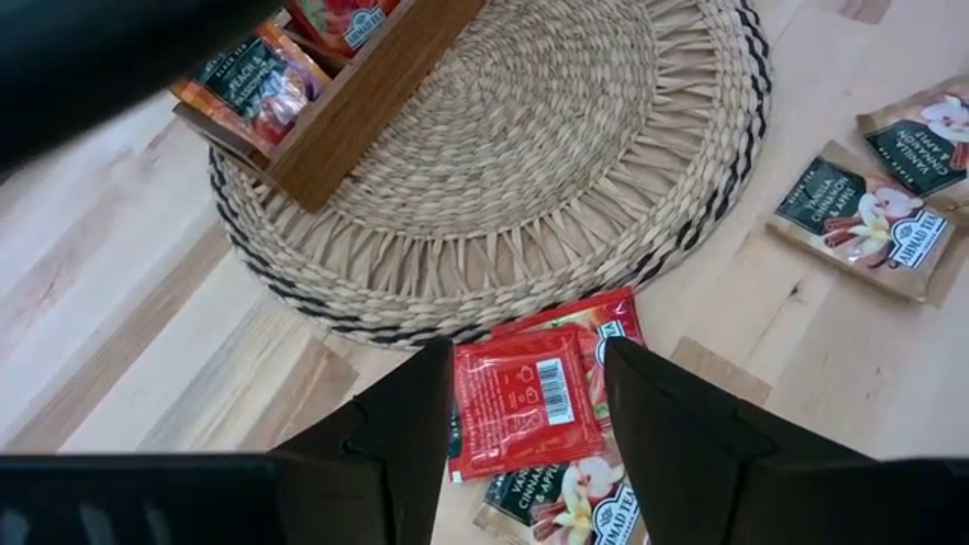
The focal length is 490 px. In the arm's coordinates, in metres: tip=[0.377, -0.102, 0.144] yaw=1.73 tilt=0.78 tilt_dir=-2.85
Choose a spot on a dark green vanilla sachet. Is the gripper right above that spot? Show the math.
Dark green vanilla sachet: pixel (568, 492)
Spot straight below the gripper: (547, 433)
Gap right in the image ≈ 0.009 m
Gap up in the image ≈ -0.026 m
Image right, in the arm's axes = (cos(yaw), sin(yaw)) = (cos(1.73), sin(1.73)) = (-0.159, 0.987)
Image up, in the arm's axes = (-sin(yaw), cos(yaw)) = (-0.987, -0.159)
Move = gap right · image right + gap up · image up = 0.009 · (-0.159, 0.987) + (-0.026) · (-0.987, -0.159) = (0.024, 0.013) m
Target = tip + move = (0.377, -0.102) + (0.024, 0.013) = (0.401, -0.089) m
Distance to move = √(0.024² + 0.013²) = 0.027 m
Lined up (within 0.02 m)? 0.027 ≥ 0.02, so no
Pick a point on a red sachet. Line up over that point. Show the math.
Red sachet: pixel (515, 397)
Spot straight below the gripper: (547, 433)
Gap right in the image ≈ -0.014 m
Gap up in the image ≈ 0.018 m
Image right, in the arm's axes = (cos(yaw), sin(yaw)) = (cos(1.73), sin(1.73)) = (-0.159, 0.987)
Image up, in the arm's axes = (-sin(yaw), cos(yaw)) = (-0.987, -0.159)
Move = gap right · image right + gap up · image up = -0.014 · (-0.159, 0.987) + 0.018 · (-0.987, -0.159) = (-0.016, -0.017) m
Target = tip + move = (0.377, -0.102) + (-0.016, -0.017) = (0.361, -0.119) m
Distance to move = √((-0.016)² + (-0.017)²) = 0.023 m
Lined up before the move (within 0.02 m)? 0.023 ≥ 0.02, so no
